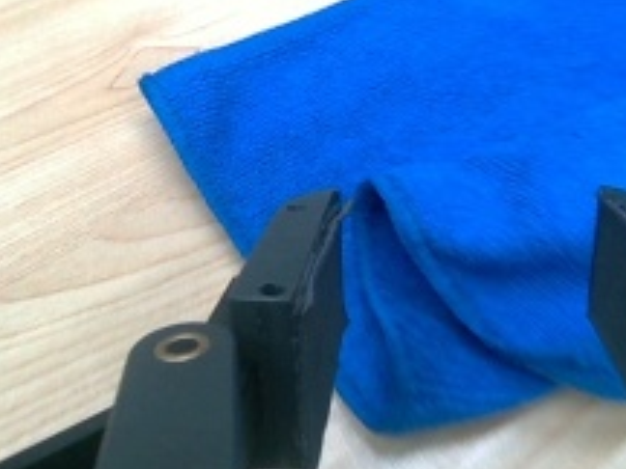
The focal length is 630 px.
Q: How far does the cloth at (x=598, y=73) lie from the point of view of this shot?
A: Estimated at 19.2 centimetres.
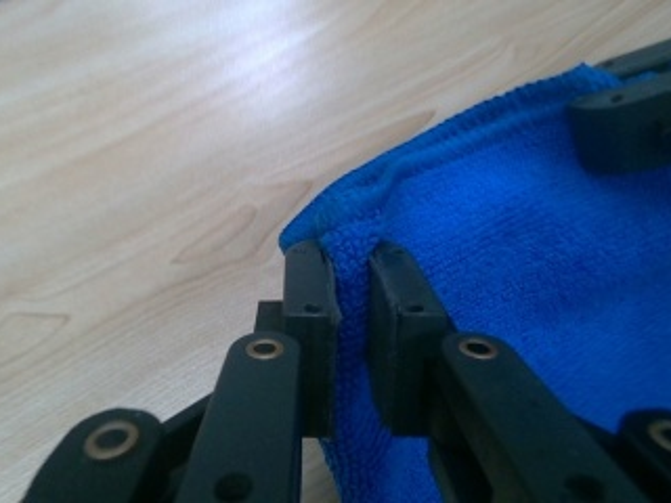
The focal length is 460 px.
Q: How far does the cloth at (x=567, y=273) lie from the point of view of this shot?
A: Estimated at 12.4 centimetres.
